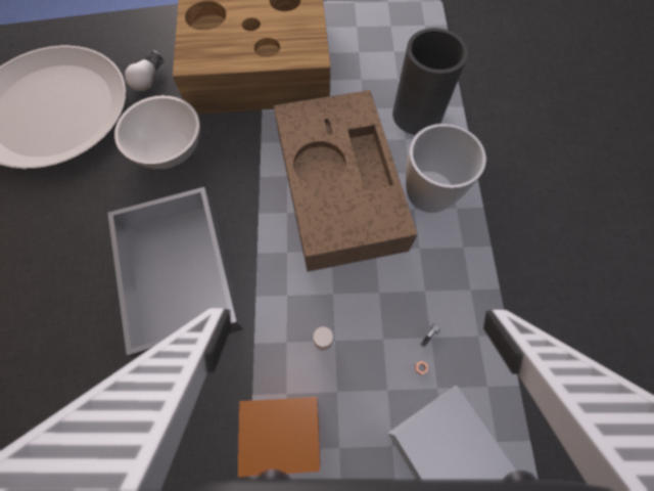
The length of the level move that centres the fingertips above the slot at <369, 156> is 201 mm.
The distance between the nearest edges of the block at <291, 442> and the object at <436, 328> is 99 mm.
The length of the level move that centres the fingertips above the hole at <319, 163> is 192 mm.
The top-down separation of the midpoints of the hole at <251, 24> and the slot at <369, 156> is 195 mm.
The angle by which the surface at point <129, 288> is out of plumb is 0°.
